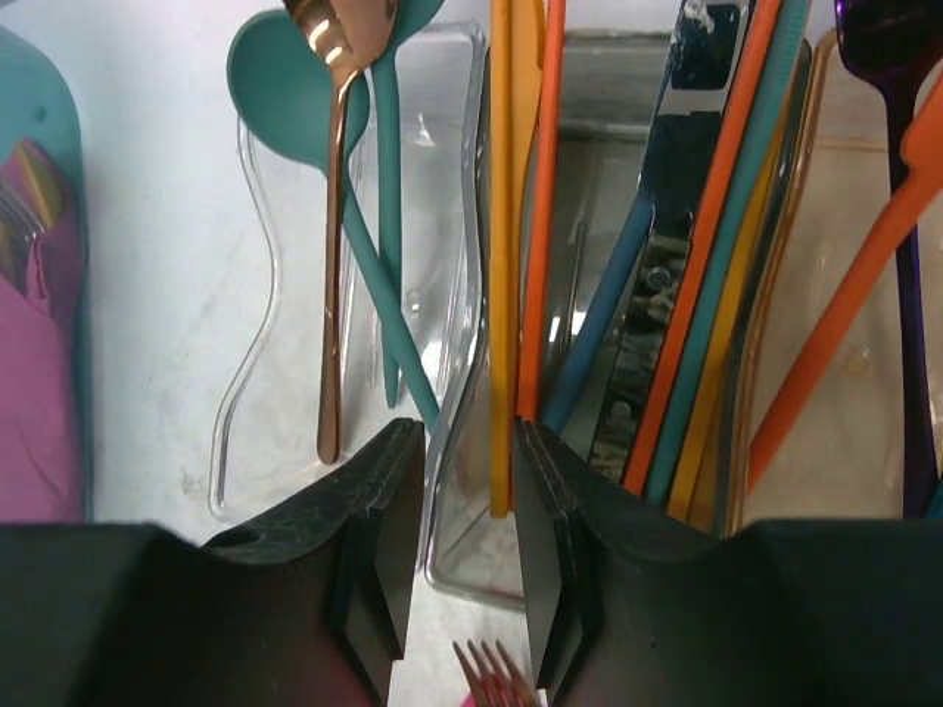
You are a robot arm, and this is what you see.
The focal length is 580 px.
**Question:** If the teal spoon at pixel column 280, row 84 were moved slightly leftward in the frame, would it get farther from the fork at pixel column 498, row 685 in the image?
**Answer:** yes

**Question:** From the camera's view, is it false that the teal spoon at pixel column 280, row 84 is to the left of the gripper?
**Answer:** no

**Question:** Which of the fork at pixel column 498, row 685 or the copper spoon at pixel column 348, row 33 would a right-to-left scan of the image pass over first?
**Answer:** the fork

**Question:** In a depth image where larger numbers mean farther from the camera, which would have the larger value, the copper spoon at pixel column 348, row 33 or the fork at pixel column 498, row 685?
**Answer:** the fork

